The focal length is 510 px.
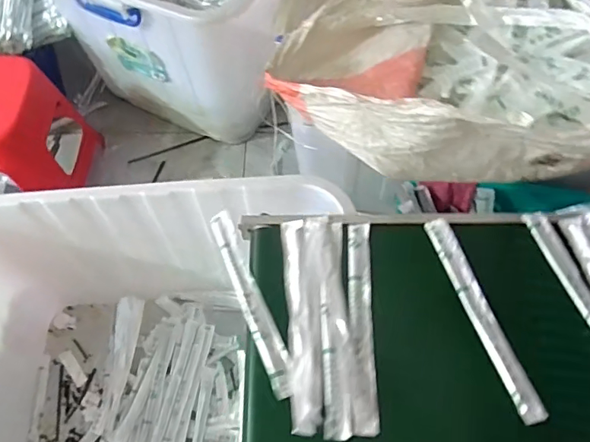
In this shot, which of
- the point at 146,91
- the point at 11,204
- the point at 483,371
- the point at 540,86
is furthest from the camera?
the point at 146,91

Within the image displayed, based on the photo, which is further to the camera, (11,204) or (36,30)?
(36,30)

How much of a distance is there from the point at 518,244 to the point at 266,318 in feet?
1.196

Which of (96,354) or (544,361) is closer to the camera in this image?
(544,361)

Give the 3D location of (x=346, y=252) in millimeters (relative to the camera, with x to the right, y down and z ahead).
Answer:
(71, 44, 704)

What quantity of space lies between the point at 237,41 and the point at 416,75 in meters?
0.457

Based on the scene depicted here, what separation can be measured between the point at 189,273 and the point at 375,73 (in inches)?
22.64

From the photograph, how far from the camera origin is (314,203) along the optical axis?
815mm

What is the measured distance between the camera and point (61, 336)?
1096 millimetres

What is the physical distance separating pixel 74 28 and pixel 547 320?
1200 millimetres

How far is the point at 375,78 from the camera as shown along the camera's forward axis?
779 millimetres

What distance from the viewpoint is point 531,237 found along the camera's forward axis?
0.721 metres

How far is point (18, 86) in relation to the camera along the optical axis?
1057 mm

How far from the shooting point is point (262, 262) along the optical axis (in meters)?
0.716

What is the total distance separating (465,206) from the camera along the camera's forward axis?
0.968 metres

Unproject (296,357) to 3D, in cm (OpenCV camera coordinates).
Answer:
(0.1, 17.0, 63.1)

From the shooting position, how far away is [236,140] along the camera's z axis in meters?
1.343

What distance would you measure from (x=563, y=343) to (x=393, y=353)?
0.693 ft

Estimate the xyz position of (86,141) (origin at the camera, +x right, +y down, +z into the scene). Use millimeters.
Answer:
(-521, -198, 1246)

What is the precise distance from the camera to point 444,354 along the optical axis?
636 mm

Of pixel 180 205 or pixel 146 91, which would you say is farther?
pixel 146 91

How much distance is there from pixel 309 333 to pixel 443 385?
17.3 centimetres

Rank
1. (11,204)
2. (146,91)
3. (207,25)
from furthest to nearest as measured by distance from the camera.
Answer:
1. (146,91)
2. (207,25)
3. (11,204)
